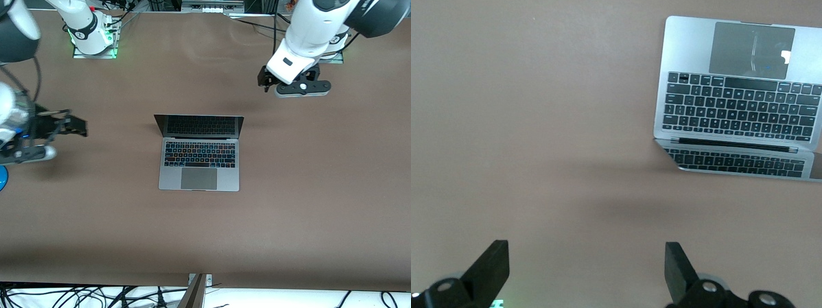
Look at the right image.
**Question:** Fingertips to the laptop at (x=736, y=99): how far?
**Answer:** Right now, the laptop at (x=736, y=99) is 41.6 centimeters from the gripper tips.

